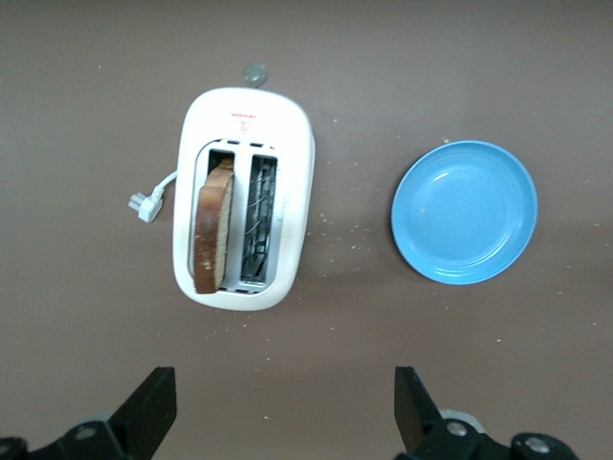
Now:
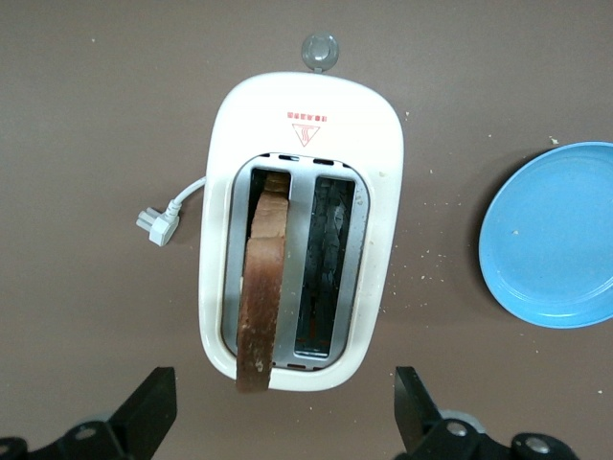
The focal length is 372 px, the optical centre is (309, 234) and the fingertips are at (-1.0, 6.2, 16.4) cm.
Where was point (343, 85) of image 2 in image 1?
[267, 95]
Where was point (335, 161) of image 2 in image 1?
[264, 144]
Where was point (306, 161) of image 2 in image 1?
[244, 144]
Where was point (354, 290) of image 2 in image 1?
[280, 234]
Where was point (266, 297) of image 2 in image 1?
[211, 220]
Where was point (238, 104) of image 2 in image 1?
[200, 108]
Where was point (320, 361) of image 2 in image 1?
[259, 287]
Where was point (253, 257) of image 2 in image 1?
[203, 195]
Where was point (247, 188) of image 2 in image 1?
[206, 164]
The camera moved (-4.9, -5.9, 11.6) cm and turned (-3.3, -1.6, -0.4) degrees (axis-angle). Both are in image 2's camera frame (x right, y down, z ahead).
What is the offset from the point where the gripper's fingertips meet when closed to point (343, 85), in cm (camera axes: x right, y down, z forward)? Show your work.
In image 1: (267, 95)
Lens distortion: small
Corrected for the turn = (267, 95) rotated by (3.3, 1.6, 0.4) degrees = (278, 70)
Parallax in x = 278 − 343 = -65 px
Pixels from centre = 278 − 309 = -31 px
Depth = (focal length × move right − pixels from centre × move ahead) ÷ parallax = (372 × (-4.9) − (-31) × 11.6) ÷ (-65) = (-1822.8 − (-359.6)) ÷ (-65) = -1463.2 ÷ (-65) = 22.5 cm
Right of the camera = (x − centre x) × depth ÷ focal length = (343 − 309) × 22.5 ÷ 372 = 2.1 cm
Down from the camera = (y − centre y) × depth ÷ focal length = (85 − 234) × 22.5 ÷ 372 = -9.0 cm
Offset = (right, down, depth) − fingertips = (2.1, -9.0, 22.5) − (-1.0, 6.2, 16.4) = (3.1, -15.2, 6.1) cm
Would closing now pinch that exact spot? no
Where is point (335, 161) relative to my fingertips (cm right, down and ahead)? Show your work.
In image 1: (264, 144)
Lens distortion: small
Corrected for the turn = (264, 144) rotated by (3.3, 1.6, 0.4) degrees = (275, 121)
Parallax in x = 275 − 335 = -60 px
Pixels from centre = 275 − 309 = -34 px
Depth = (focal length × move right − pixels from centre × move ahead) ÷ parallax = (372 × (-4.9) − (-34) × 11.6) ÷ (-60) = (-1822.8 − (-394.4)) ÷ (-60) = -1428.4 ÷ (-60) = 23.8 cm
Right of the camera = (x − centre x) × depth ÷ focal length = (335 − 309) × 23.8 ÷ 372 = 1.7 cm
Down from the camera = (y − centre y) × depth ÷ focal length = (161 − 234) × 23.8 ÷ 372 = -4.7 cm
Offset = (right, down, depth) − fingertips = (1.7, -4.7, 23.8) − (-1.0, 6.2, 16.4) = (2.7, -10.9, 7.4) cm
Would closing now pinch that exact spot? no
